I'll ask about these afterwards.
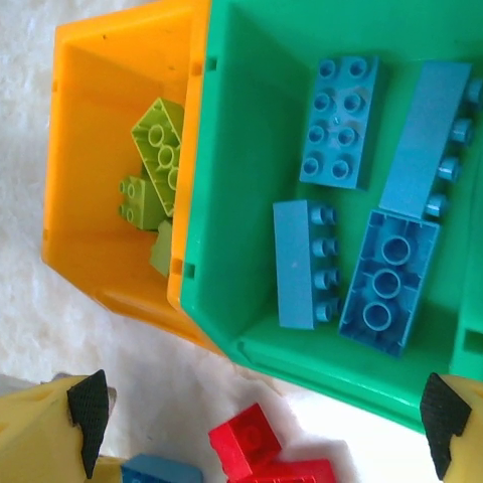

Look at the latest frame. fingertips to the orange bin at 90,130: 21.5 centimeters
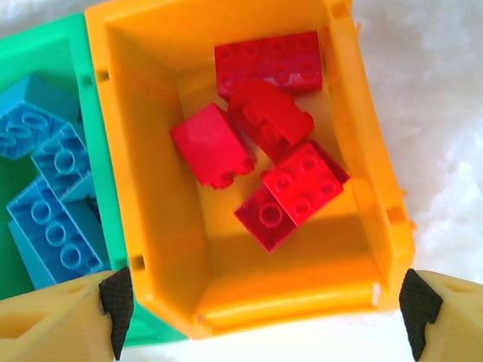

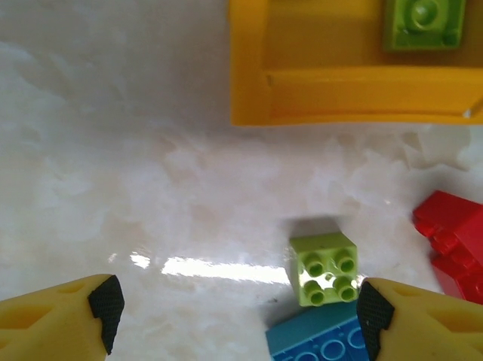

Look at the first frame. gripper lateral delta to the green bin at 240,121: left by 0.9 centimeters
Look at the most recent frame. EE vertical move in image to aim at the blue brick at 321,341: down
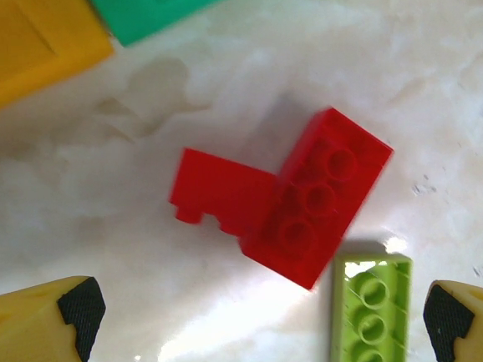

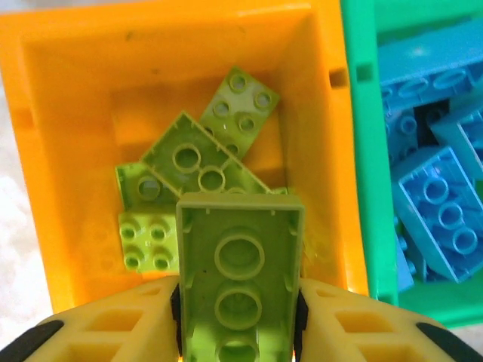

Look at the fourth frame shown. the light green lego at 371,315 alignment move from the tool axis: right by 4.7 centimeters; down by 4.4 centimeters
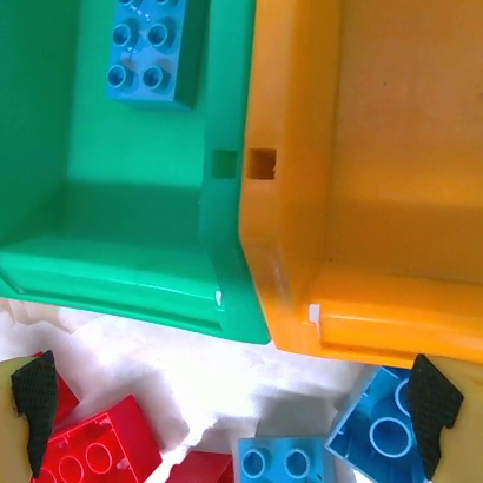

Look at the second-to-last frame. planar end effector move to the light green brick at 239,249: right by 0.0 centimeters; up by 2.1 centimeters
